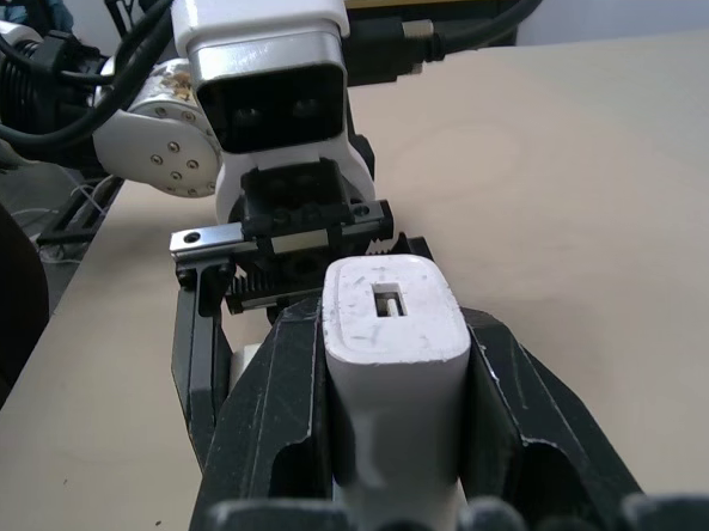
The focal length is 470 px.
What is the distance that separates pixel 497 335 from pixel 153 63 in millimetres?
124

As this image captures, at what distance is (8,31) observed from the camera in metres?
0.220

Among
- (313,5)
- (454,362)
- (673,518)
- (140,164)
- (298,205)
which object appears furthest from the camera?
(140,164)

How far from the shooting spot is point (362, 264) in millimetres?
89

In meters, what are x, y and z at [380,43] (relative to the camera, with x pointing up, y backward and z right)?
(0.065, -0.138, 0.008)

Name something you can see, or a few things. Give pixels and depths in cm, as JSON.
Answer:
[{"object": "white charger", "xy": [391, 345], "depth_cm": 6.8}]

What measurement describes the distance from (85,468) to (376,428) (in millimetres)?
136

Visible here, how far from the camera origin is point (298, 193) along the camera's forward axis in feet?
0.515

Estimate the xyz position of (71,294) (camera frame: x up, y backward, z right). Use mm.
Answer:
(-15, -242, -148)

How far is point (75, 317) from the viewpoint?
0.225 m

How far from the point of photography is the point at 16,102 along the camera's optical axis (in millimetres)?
215

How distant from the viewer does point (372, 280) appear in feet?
0.273

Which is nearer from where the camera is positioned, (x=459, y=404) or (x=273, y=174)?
(x=459, y=404)

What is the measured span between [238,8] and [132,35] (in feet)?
0.153

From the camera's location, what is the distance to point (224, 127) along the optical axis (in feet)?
0.449

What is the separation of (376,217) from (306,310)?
80 millimetres

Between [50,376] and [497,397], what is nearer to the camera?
[497,397]

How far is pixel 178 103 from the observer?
0.218 meters
